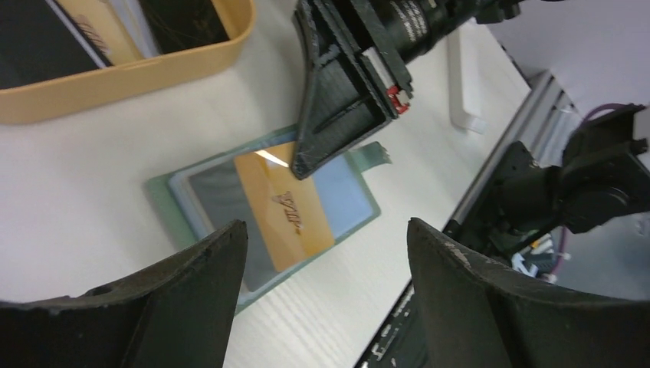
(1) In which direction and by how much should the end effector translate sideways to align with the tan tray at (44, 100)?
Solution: 15.1 cm to the left
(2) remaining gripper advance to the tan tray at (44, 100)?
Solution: 6.8 cm
